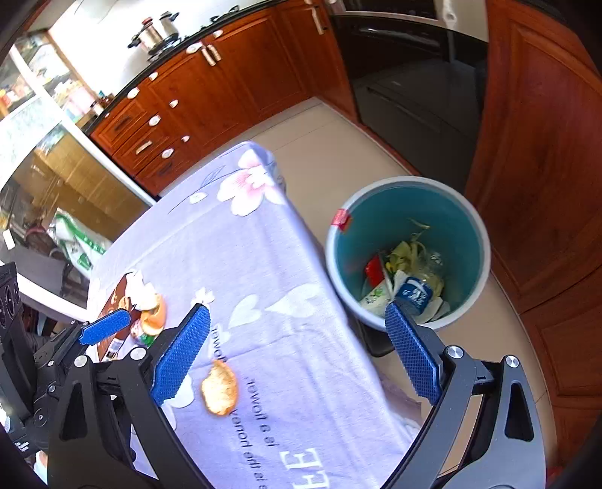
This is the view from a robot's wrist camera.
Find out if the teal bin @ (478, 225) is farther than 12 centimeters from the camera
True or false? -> True
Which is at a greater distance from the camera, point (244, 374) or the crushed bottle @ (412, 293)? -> The crushed bottle @ (412, 293)
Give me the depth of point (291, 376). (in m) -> 0.206 meters
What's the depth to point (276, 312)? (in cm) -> 24.6 centimeters
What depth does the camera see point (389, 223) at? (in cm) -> 41.4 centimeters
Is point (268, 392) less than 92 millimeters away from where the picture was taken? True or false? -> False
